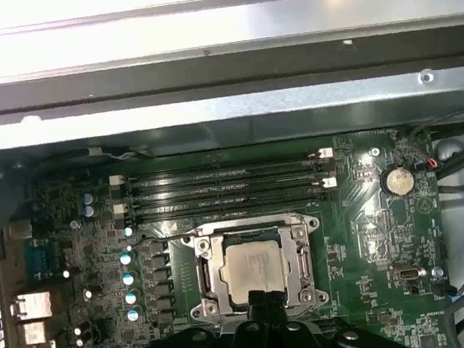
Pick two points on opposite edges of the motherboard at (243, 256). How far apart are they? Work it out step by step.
Physical size ≈ 30.4 cm
Edge pixels: (26, 273), (444, 242)
Size in pixels = √((444 - 26)² + (273 - 242)²) = 419 px
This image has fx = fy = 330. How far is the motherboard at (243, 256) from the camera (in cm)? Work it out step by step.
Distance = focal length × physical size / size in pixels = 330 × 30.4 / 419 = 23.9 cm
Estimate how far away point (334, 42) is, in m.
0.093
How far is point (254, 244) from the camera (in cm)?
23.4
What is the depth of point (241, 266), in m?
0.234
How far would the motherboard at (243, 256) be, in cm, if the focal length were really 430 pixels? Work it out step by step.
Distance = focal length × physical size / size in pixels = 430 × 30.4 / 419 = 31.2 cm
